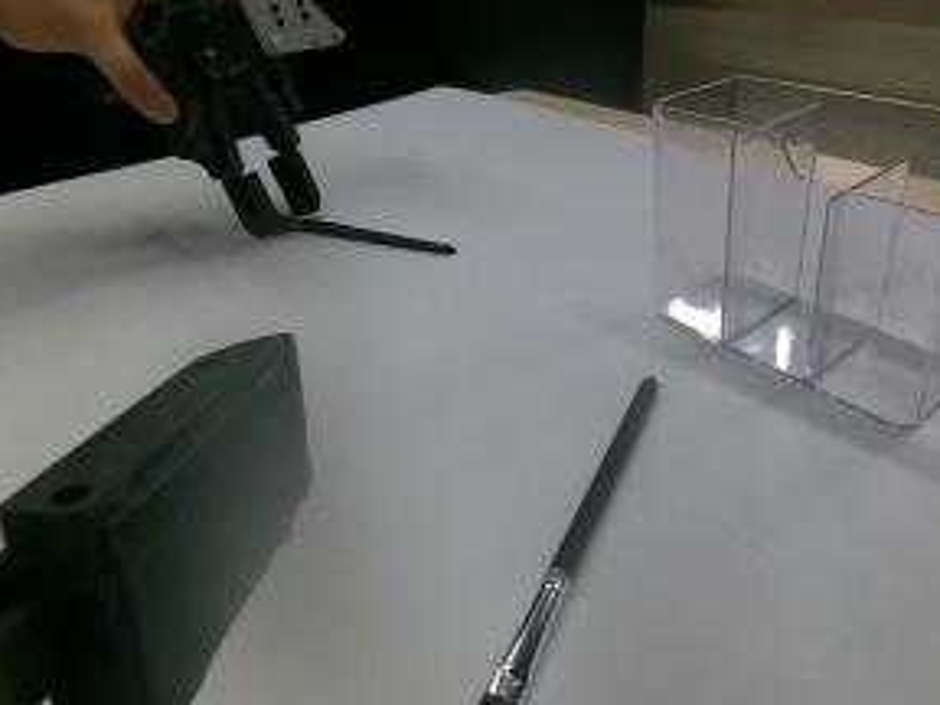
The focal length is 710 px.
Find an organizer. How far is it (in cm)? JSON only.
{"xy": [840, 194], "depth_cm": 23.4}
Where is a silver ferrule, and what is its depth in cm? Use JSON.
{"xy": [536, 631], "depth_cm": 19.2}
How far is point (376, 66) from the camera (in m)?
1.05
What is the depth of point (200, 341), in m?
0.34
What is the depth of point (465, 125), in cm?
62.9
